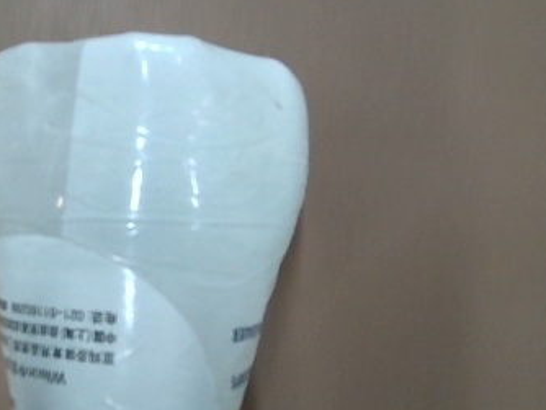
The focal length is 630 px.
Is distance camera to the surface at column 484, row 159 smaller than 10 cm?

No.

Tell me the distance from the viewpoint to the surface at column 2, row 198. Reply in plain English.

From the lens, the surface at column 2, row 198 is about 10.5 cm away.

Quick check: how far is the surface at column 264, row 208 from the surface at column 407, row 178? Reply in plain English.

The estimated distance from the surface at column 407, row 178 to the surface at column 264, row 208 is 8.8 cm.

